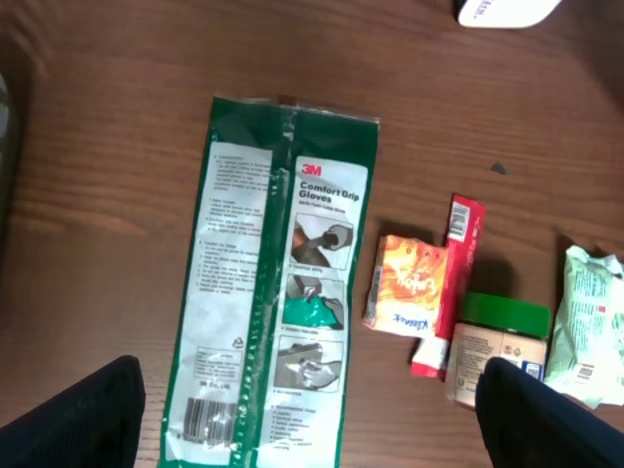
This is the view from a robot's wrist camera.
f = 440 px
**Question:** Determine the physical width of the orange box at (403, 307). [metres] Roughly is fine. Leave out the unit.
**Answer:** 0.05

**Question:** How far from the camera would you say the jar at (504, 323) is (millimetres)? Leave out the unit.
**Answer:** 310

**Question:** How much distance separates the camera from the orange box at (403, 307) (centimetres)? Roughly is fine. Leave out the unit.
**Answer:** 33

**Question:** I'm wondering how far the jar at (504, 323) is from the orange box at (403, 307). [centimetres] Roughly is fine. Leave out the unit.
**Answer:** 7

